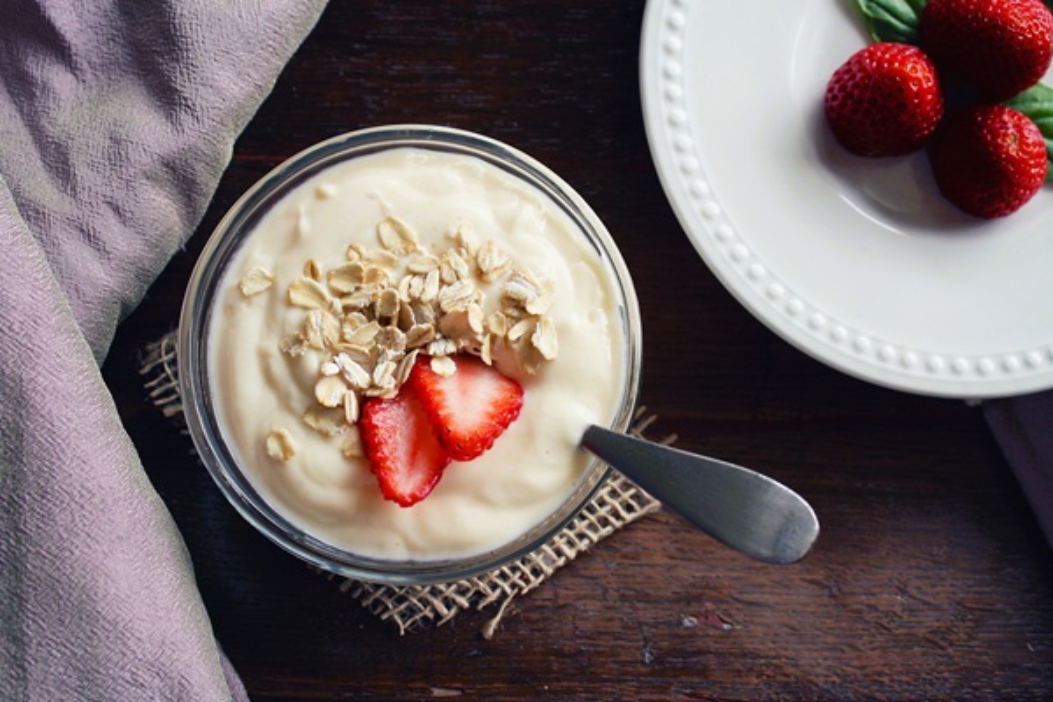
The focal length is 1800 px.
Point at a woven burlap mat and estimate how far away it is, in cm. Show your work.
Pixel: (465, 590)
Endpoints: (150, 401), (565, 564)
Size in pixels = √((565 - 150)² + (564 - 401)²) = 446 px
True size ≈ 11.9 cm
Depth = focal length × true size / size in pixels = 1800 × 11.9 / 446 = 48.0 cm
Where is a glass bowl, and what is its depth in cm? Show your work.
Pixel: (206, 374)
Endpoints: (237, 508), (553, 174)
Size in pixels = √((553 - 237)² + (508 - 174)²) = 460 px
True size ≈ 11.3 cm
Depth = focal length × true size / size in pixels = 1800 × 11.3 / 460 = 44.2 cm
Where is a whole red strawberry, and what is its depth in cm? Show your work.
Pixel: (988, 160)
Endpoints: (931, 150), (1045, 171)
Size in pixels = √((1045 - 931)² + (171 - 150)²) = 116 px
True size ≈ 3.0 cm
Depth = focal length × true size / size in pixels = 1800 × 3.0 / 116 = 46.6 cm
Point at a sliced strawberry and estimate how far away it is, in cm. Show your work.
Pixel: (467, 404)
Endpoints: (413, 369), (508, 427)
Size in pixels = √((508 - 413)² + (427 - 369)²) = 111 px
True size ≈ 2.6 cm
Depth = focal length × true size / size in pixels = 1800 × 2.6 / 111 = 42.2 cm
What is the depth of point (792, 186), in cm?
47.5
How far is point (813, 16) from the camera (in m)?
0.479
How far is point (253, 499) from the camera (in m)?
0.441
